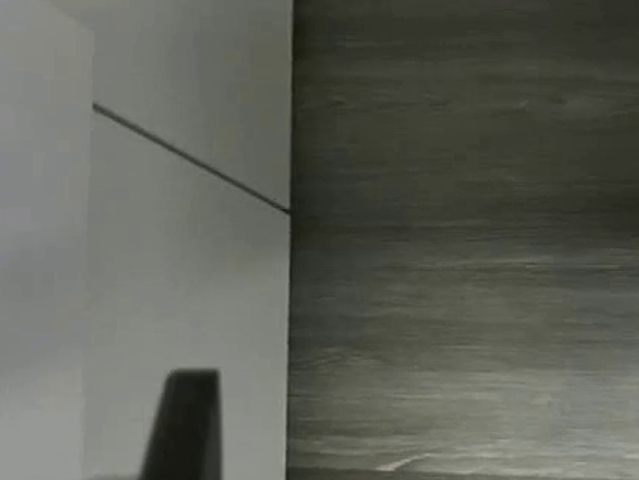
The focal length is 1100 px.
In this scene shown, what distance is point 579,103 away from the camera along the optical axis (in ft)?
3.392

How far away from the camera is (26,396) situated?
0.360 m

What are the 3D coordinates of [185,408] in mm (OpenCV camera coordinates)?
(-17, 22, 141)

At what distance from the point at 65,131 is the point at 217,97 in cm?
38.2

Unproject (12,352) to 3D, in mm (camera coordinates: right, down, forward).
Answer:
(-98, 36, 351)

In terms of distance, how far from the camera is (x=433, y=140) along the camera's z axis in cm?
105.4

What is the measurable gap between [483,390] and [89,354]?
22.13 inches

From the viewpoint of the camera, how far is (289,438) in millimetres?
1048

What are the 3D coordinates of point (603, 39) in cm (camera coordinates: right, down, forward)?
(26.3, -18.5, 103.6)

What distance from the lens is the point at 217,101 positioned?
76.8cm

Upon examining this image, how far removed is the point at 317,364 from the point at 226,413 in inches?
10.67

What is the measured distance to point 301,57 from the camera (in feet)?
3.561

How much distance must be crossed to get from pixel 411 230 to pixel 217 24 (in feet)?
1.141

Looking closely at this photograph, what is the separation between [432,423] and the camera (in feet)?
3.375

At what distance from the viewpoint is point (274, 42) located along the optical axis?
0.951 m

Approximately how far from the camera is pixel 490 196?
1.040 metres
